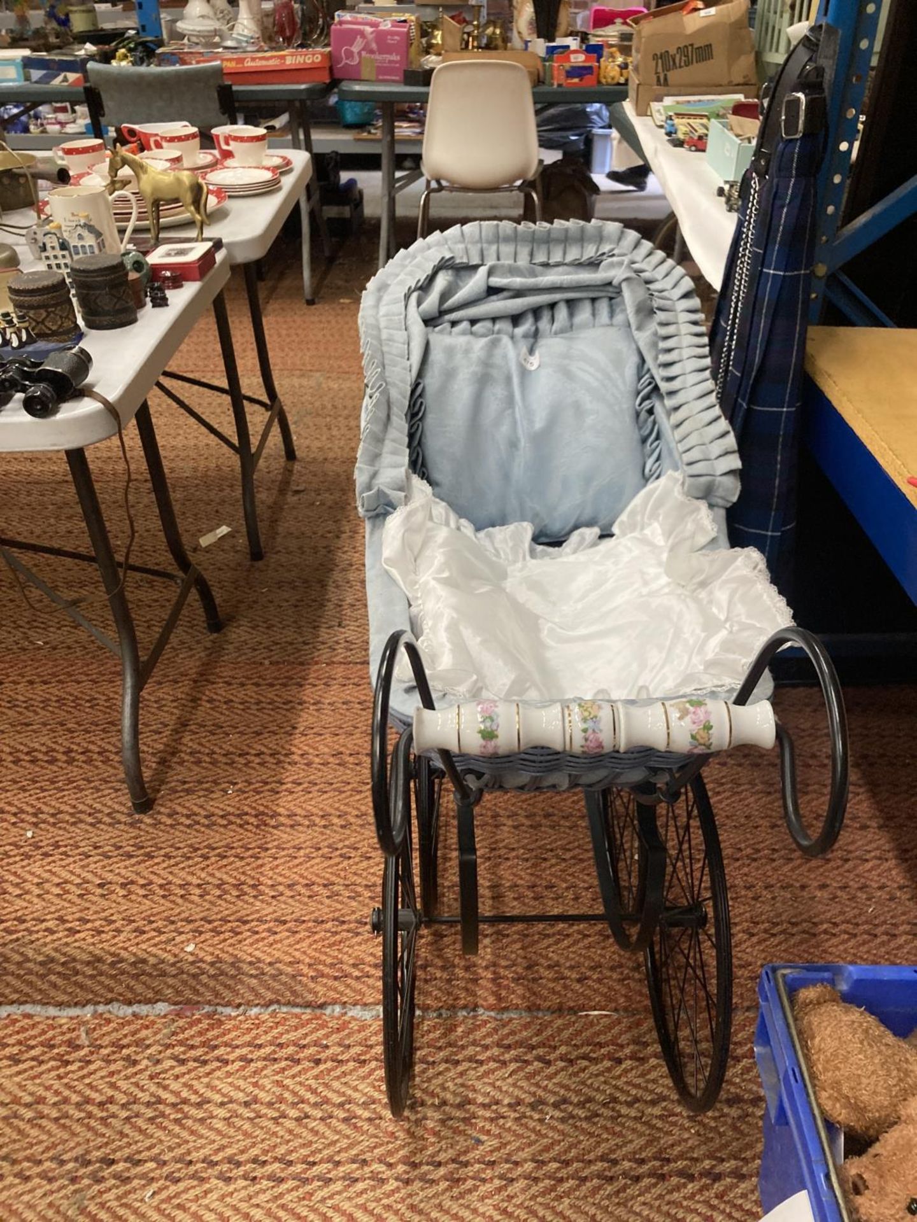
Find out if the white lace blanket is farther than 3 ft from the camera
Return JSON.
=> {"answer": true}
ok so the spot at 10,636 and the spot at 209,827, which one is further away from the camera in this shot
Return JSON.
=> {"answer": "spot at 10,636"}
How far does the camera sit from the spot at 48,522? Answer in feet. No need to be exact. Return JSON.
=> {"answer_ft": 6}
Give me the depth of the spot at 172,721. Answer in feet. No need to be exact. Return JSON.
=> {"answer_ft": 5}
